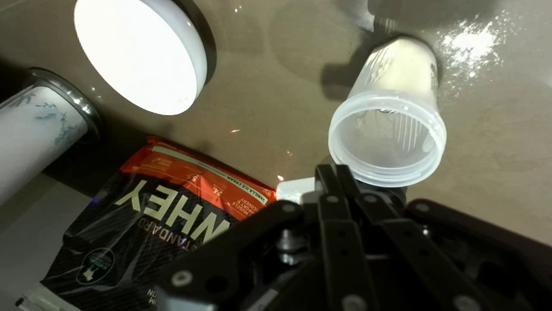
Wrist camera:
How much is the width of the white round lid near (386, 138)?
8.8 centimeters
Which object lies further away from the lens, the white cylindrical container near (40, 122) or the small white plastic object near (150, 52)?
the white cylindrical container
